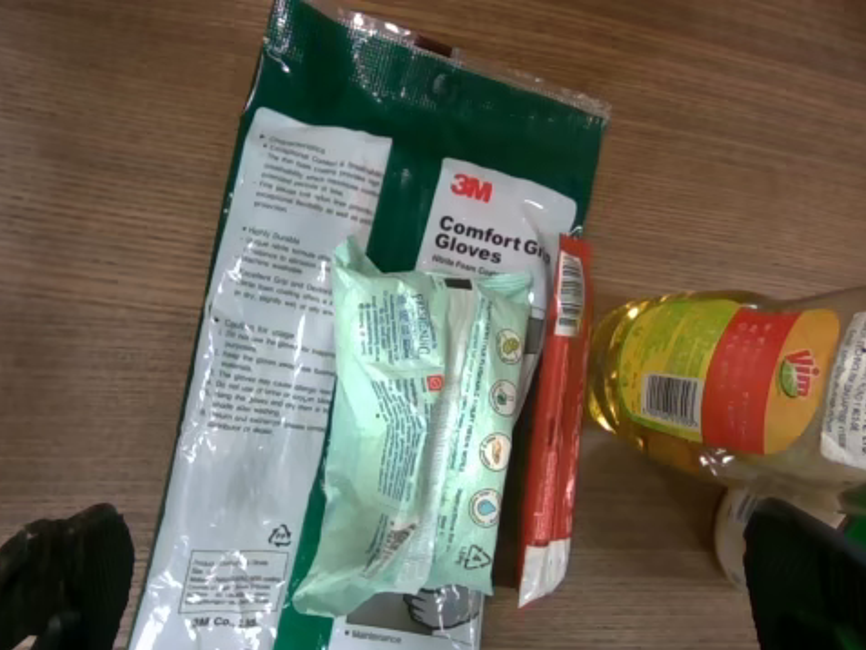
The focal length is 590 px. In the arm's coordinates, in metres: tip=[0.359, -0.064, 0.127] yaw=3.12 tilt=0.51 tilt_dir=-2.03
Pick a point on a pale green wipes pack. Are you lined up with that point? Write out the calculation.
Pale green wipes pack: pixel (431, 327)
Spot straight below the gripper: (365, 432)
Offset right in the picture: about 0.021 m
Offset up in the picture: about 0.034 m
Picture right, in the arm's axes = (cos(yaw), sin(yaw)) = (cos(3.12), sin(3.12)) = (-1.000, 0.022)
Picture up, in the arm's axes = (-sin(yaw), cos(yaw)) = (-0.022, -1.000)
Move = offset right * picture right + offset up * picture up = 0.021 * (-1.000, 0.022) + 0.034 * (-0.022, -1.000) = (-0.022, -0.034) m
New position = tip + move = (0.359, -0.064) + (-0.022, -0.034) = (0.337, -0.098) m
Distance to move = sqrt((-0.022)^2 + (-0.034)^2) = 0.040 m
Lined up (within 0.02 m)? 0.040 >= 0.02, so no
